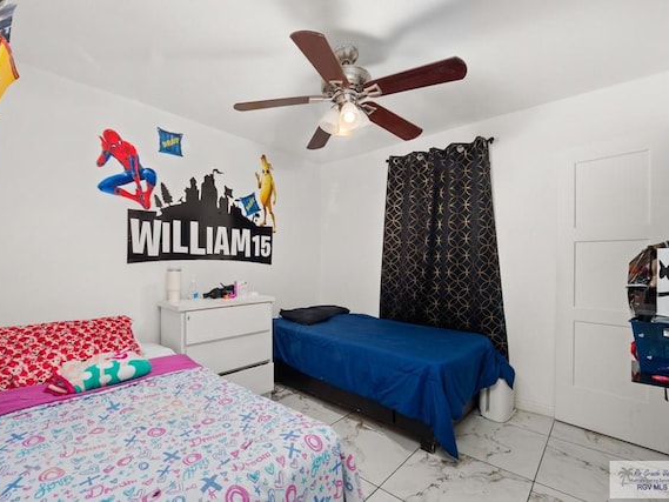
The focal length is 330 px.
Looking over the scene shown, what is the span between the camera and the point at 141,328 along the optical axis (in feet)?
8.28

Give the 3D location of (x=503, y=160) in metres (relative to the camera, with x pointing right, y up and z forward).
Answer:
(1.42, 0.76, 2.86)

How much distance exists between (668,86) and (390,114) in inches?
72.6

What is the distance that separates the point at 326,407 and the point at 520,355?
163cm

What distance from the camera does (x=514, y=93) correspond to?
249 cm

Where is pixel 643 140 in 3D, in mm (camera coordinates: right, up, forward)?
(2043, 731, 2285)

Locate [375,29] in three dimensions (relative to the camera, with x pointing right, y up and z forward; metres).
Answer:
(0.21, 1.16, 1.75)

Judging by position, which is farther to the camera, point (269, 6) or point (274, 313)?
point (274, 313)

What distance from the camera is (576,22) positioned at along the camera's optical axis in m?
1.77

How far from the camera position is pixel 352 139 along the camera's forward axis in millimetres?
3358

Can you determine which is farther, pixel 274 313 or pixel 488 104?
pixel 274 313

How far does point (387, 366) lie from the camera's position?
2.28 m

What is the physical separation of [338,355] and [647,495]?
1840mm

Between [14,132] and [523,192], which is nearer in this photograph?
[14,132]

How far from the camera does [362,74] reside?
183cm

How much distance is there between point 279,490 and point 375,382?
4.58ft

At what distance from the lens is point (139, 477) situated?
0.97 m

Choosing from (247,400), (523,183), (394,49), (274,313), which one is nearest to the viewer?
(247,400)

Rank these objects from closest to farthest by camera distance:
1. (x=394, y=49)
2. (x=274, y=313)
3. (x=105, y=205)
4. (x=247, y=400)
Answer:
1. (x=247, y=400)
2. (x=394, y=49)
3. (x=105, y=205)
4. (x=274, y=313)

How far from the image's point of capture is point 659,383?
1178 millimetres

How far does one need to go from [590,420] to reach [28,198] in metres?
4.10

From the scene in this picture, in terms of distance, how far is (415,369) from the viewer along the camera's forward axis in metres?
2.14

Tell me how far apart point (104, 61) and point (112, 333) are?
5.59ft
